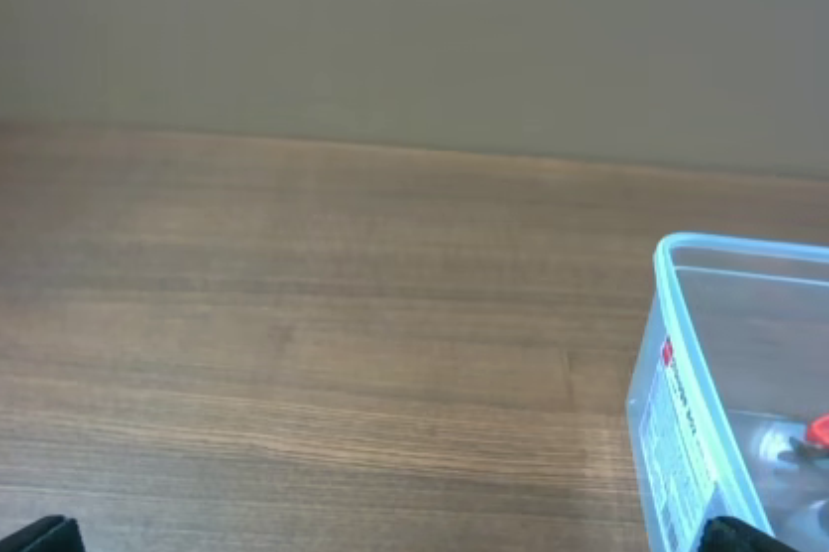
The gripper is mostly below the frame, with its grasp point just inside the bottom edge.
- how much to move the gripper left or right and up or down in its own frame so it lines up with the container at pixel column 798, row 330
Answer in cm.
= 19.2 to the right, 6.7 down
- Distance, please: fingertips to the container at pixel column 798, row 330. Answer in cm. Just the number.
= 28.7
